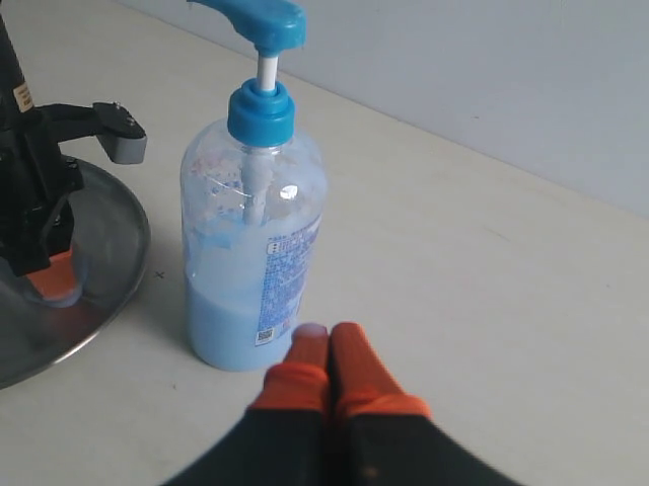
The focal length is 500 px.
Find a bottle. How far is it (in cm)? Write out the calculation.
Location: (254, 179)
Edge pixels: (182, 185), (327, 185)
Size in pixels = 327 - 182 = 145 px
Physical size: about 8.1 cm
Depth = focal length * physical size / size in pixels = 500 * 8.1 / 145 = 27.9 cm
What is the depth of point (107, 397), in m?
0.349
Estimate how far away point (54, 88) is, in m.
0.587
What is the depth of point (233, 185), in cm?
26.3
